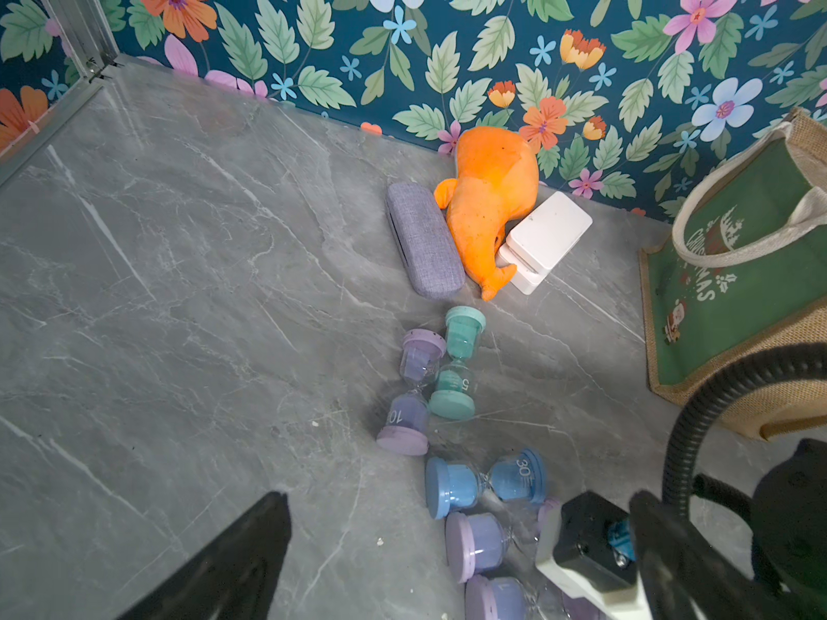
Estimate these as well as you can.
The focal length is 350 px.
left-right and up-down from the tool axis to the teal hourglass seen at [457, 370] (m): left: 0.008 / down: 0.122
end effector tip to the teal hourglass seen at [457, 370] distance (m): 0.258
